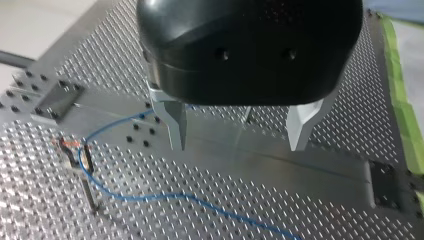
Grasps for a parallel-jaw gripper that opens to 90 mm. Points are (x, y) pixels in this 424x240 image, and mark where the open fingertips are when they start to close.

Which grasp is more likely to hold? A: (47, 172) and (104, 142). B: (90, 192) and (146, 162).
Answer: A

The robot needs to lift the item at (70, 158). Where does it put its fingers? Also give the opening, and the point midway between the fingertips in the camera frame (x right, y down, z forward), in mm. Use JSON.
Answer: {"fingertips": [[63, 167], [93, 146]], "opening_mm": 39, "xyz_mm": [-155, 31, 346]}

